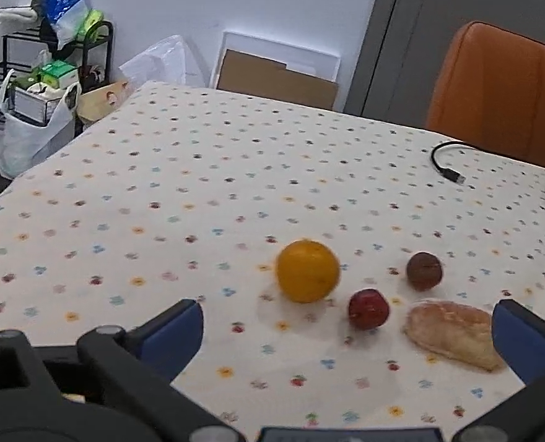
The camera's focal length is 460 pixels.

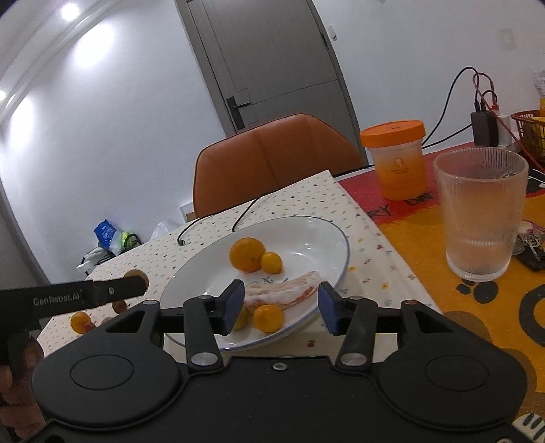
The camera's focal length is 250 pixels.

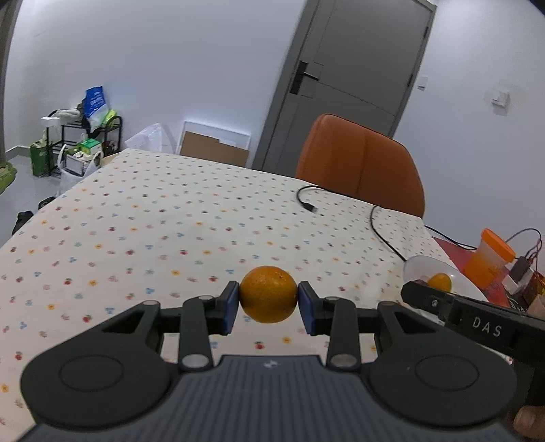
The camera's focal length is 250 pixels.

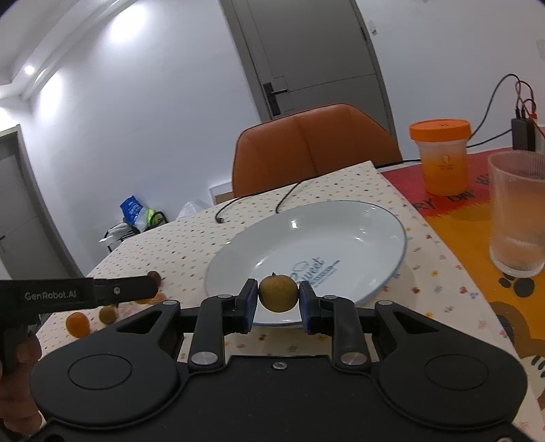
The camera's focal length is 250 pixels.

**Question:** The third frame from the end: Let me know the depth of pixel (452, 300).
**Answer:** approximately 16.8 cm

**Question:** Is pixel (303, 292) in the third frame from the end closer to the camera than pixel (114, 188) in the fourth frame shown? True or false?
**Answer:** true

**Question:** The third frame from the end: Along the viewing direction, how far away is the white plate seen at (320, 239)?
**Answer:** approximately 27.8 cm

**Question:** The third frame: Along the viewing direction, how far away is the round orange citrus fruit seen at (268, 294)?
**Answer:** approximately 13.3 cm

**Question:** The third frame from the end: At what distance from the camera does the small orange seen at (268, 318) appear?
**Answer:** approximately 20.2 cm

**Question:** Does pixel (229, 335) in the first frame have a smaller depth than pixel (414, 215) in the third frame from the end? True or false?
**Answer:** true

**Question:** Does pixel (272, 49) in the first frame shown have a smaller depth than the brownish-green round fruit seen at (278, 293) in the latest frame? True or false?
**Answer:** false

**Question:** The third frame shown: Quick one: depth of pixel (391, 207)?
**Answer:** approximately 71.4 cm

